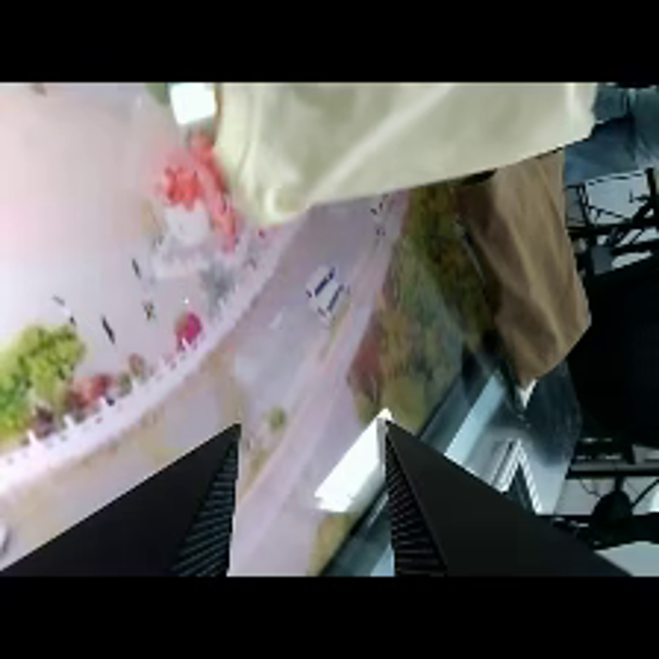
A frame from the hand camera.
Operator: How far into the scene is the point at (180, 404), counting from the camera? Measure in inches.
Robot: 18.5
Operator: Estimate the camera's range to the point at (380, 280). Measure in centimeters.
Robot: 70.6
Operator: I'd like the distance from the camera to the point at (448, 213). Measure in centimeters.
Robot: 85.1
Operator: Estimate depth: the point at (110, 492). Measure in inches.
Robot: 16.4
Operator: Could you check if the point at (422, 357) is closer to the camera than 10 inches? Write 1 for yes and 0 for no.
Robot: 0
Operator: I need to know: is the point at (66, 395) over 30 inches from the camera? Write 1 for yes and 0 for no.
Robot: 0
